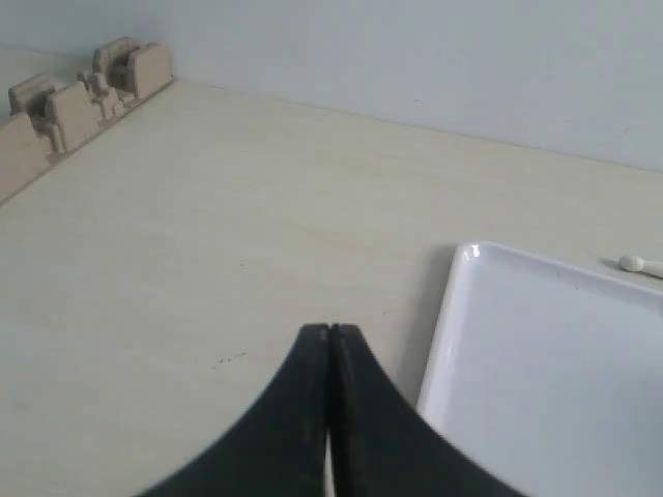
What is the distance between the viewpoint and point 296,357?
9.7 cm

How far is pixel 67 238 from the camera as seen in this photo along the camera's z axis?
422mm

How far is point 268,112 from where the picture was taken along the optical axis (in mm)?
673

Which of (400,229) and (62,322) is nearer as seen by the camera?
(62,322)

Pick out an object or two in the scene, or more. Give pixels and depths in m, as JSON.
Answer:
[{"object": "tray", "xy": [549, 362], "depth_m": 0.363}, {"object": "beige fixture", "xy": [78, 98], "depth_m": 0.537}]

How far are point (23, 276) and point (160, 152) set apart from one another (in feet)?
0.697

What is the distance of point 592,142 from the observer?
0.643m

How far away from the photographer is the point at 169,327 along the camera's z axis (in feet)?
1.165

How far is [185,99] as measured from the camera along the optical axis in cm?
67.6

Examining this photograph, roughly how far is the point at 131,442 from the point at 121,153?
1.124 feet

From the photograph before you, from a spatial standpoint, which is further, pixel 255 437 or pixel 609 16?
pixel 609 16

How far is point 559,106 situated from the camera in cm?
62.6

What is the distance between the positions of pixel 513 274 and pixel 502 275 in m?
0.010

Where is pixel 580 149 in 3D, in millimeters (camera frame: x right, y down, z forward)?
(318, -96, 651)

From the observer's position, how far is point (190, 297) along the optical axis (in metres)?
0.380

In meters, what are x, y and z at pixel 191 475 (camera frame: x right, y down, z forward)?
(-0.017, 0.030, 0.062)

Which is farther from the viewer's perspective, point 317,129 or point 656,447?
point 317,129

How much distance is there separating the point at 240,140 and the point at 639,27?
458mm
